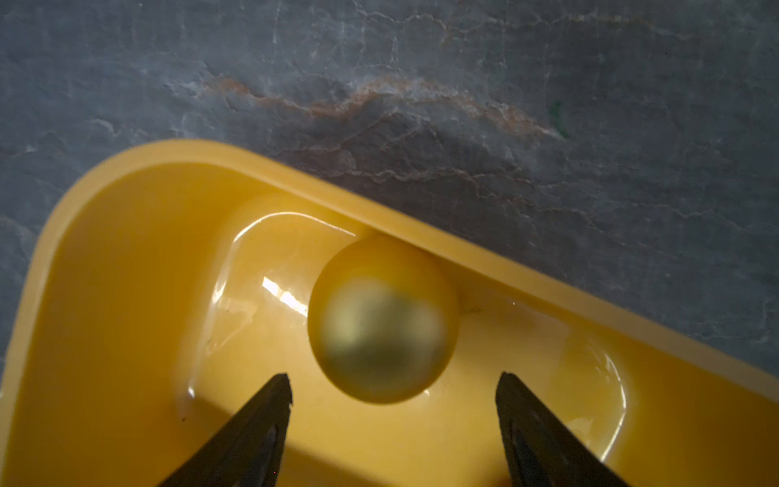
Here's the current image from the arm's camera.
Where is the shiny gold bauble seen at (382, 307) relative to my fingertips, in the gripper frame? Left: 0.3 centimetres, up: 2.9 centimetres, forward: 0.7 centimetres.
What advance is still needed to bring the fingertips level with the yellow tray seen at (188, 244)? About 3.9 centimetres.
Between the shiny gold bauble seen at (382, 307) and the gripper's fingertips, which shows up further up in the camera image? The shiny gold bauble seen at (382, 307).
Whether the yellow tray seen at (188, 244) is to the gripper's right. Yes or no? No.
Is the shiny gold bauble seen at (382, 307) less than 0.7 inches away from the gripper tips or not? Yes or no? No.
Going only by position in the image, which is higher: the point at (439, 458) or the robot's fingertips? The robot's fingertips.
